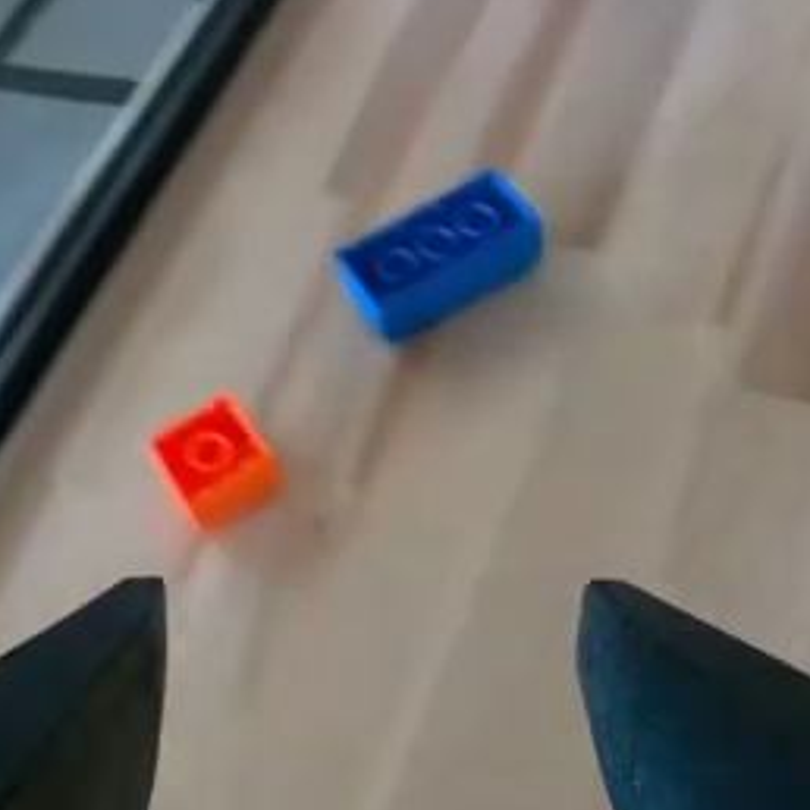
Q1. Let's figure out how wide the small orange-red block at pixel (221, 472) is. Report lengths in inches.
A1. 1.3 inches

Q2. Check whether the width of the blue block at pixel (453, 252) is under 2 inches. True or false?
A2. true

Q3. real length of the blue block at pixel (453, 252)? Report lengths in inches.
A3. 2.6 inches

